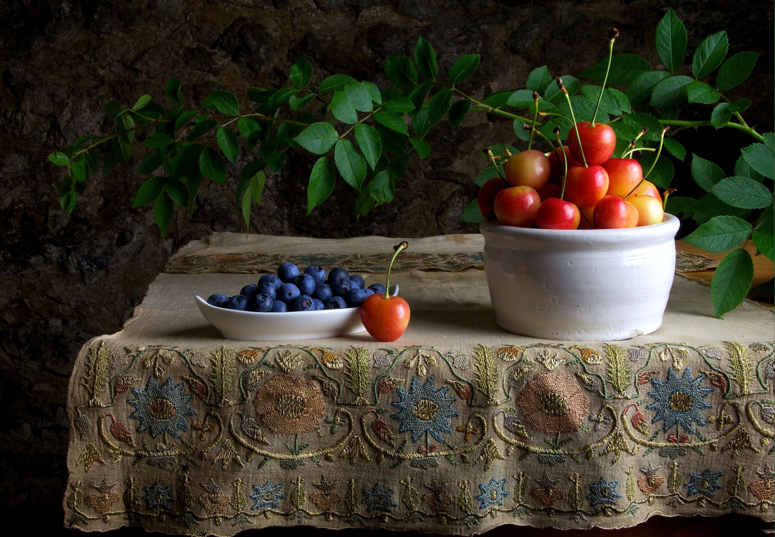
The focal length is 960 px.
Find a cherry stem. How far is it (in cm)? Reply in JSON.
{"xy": [573, 118], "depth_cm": 48.7}
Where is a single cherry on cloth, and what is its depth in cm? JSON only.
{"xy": [386, 310], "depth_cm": 49.3}
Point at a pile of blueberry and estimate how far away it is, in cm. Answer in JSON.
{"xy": [300, 291], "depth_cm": 52.3}
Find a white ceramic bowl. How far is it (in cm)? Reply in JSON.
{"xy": [283, 322], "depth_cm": 49.9}
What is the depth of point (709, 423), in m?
0.470
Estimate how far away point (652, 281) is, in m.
0.497
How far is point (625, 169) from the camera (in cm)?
49.5
